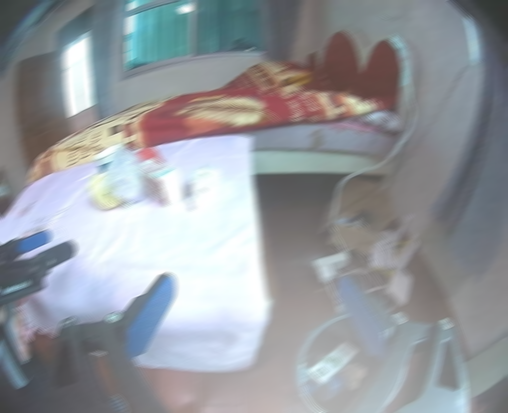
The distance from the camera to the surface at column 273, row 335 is 52.1 centimetres.
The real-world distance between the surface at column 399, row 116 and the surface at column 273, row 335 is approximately 101.8 centimetres.
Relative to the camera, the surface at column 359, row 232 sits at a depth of 71.2 centimetres.
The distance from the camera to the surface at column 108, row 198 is 27.4 centimetres.
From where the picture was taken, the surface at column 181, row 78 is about 149.9 centimetres away.
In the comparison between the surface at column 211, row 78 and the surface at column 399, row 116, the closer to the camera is the surface at column 399, row 116.
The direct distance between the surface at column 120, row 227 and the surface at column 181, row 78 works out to 199.4 centimetres.
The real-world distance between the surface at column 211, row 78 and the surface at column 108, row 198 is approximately 189.1 centimetres.
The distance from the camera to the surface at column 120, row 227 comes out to 24.6 centimetres.
